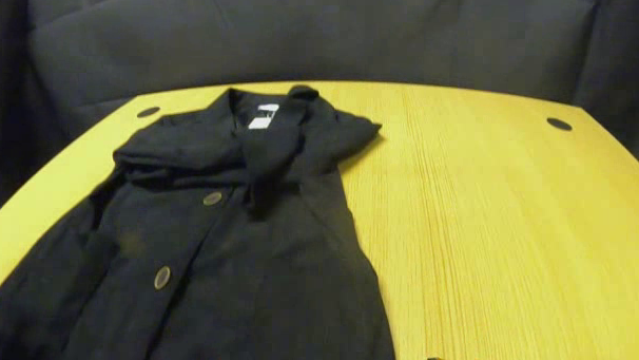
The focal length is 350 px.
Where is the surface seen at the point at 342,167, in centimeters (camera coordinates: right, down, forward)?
(2.6, -1.8, 40.5)

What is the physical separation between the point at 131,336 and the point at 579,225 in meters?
0.44

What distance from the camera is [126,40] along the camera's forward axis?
80.4 cm

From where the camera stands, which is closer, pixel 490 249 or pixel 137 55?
pixel 490 249

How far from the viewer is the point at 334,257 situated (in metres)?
0.26

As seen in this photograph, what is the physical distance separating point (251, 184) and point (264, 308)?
135 mm

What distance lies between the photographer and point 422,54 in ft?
2.49

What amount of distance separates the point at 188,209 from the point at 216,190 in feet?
0.13

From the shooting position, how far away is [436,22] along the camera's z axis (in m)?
0.70

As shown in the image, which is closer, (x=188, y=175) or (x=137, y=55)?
(x=188, y=175)

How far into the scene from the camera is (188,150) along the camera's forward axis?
0.37m

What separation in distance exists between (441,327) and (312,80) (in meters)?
0.76

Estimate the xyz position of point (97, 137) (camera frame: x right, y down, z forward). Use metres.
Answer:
(-0.443, -0.122, 0.599)

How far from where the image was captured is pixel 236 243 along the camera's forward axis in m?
0.28

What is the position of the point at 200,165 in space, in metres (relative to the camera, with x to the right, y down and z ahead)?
(-0.123, -0.022, 0.352)

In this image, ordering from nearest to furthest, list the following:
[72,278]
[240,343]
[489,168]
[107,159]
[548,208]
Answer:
1. [240,343]
2. [72,278]
3. [548,208]
4. [489,168]
5. [107,159]

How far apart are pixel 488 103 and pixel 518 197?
0.36m

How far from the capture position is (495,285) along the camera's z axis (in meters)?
0.24

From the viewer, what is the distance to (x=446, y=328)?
0.685ft

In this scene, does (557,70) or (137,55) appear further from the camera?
(137,55)

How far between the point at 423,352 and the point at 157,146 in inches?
14.71

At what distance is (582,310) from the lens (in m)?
0.20

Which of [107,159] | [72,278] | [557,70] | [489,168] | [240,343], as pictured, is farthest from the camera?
[557,70]
